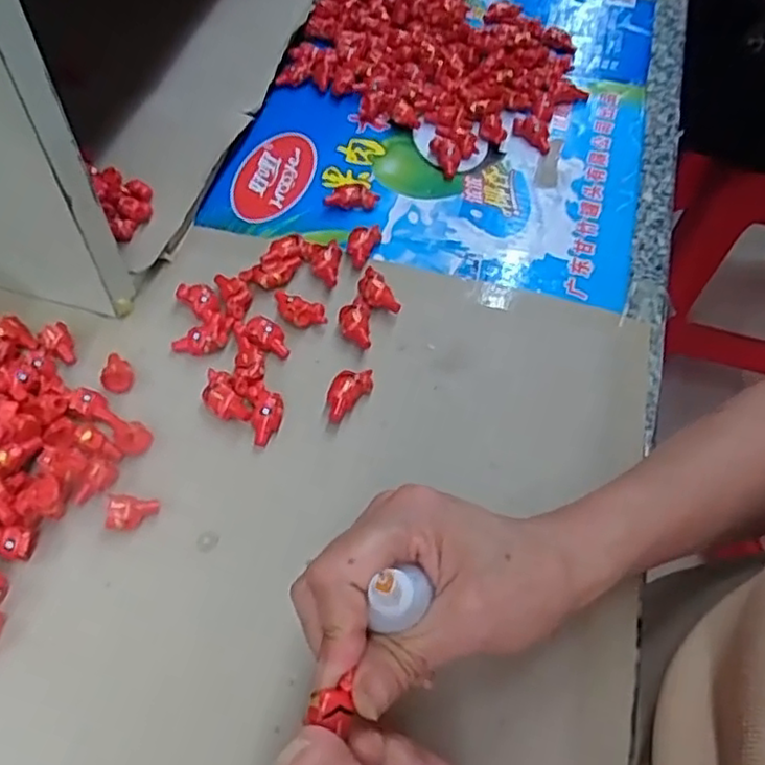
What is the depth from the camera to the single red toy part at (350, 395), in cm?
39.5
